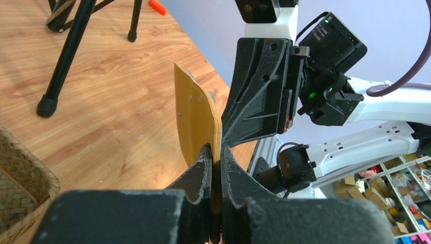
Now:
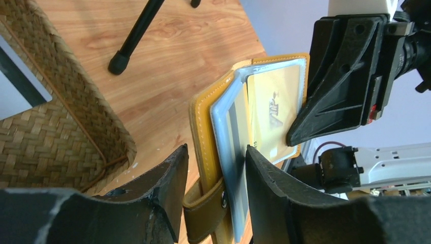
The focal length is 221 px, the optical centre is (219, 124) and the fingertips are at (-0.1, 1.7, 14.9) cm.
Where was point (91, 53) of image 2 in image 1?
[17, 101]
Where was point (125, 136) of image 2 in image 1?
[46, 174]
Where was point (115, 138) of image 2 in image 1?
[38, 178]
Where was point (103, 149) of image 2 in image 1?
[34, 192]
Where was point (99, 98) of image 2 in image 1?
[14, 143]
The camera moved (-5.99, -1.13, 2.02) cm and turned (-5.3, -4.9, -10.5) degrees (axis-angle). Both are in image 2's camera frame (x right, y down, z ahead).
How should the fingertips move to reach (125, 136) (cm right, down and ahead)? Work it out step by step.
In image 1: (46, 174)
Lens distortion: small
Without the rotation = (46, 174) rotated by (5.3, 4.9, 10.5) degrees = (72, 122)
Disparity in x = 72 - 125 = -53 px
Pixels from centre = 72 - 219 = -147 px
Depth = (focal length * move right - pixels from centre * move ahead) / disparity = (221 * (-5.99) - (-147) * 2.02) / (-53) = (-1323.79 - (-296.94)) / (-53) = -1026.85 / (-53) = 19.4 cm
Right of the camera = (x - centre x) * depth / focal length = (125 - 219) * 19.4 / 221 = -8.3 cm
Down from the camera = (y - centre y) * depth / focal length = (136 - 124) * 19.4 / 221 = 1.1 cm
Offset = (right, down, depth) - fingertips = (-8.3, 1.1, 19.4) - (-0.1, 1.7, 14.9) = (-8.2, -0.6, 4.5) cm
Between the fingers? no
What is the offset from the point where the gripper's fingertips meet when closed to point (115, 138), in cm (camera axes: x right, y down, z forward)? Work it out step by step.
In image 1: (38, 178)
Lens distortion: small
Without the rotation = (38, 178) rotated by (5.3, 4.9, 10.5) degrees = (65, 125)
Disparity in x = 65 - 115 = -50 px
Pixels from centre = 65 - 219 = -154 px
Depth = (focal length * move right - pixels from centre * move ahead) / disparity = (221 * (-5.99) - (-154) * 2.02) / (-50) = (-1323.79 - (-311.08)) / (-50) = -1012.71 / (-50) = 20.3 cm
Right of the camera = (x - centre x) * depth / focal length = (115 - 219) * 20.3 / 221 = -9.6 cm
Down from the camera = (y - centre y) * depth / focal length = (138 - 124) * 20.3 / 221 = 1.3 cm
Offset = (right, down, depth) - fingertips = (-9.6, 1.3, 20.3) - (-0.1, 1.7, 14.9) = (-9.5, -0.4, 5.4) cm
Between the fingers? no
